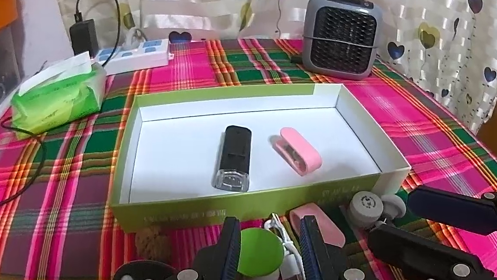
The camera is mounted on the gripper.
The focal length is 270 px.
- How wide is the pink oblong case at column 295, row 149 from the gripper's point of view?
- Maybe 27mm.
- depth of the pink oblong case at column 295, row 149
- Roughly 235mm.
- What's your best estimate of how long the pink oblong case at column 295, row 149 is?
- Roughly 45mm.
